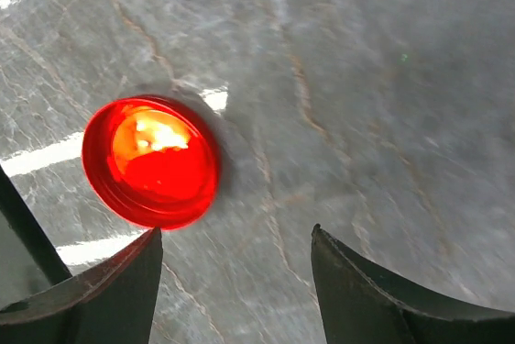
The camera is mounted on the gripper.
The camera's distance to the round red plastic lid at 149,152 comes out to 16.5 centimeters.
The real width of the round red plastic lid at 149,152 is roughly 6.4 centimeters.
